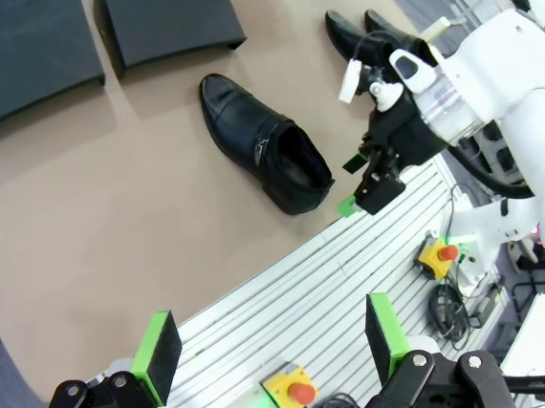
Judging by the image, how wide do you think the shoe is? A rough figure will do. Answer: It's about 4 in across.
how far is the stand @ [27, 48] from the shoe @ [265, 144] in real life
A rough figure will do. Answer: It's about 15 in.
